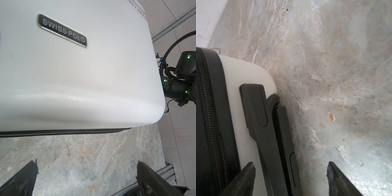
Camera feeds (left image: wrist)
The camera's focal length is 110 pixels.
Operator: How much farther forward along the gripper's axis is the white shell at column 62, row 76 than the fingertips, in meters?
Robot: 0.049 meters.
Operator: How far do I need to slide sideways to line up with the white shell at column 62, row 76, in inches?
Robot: 0.9 inches to the left.
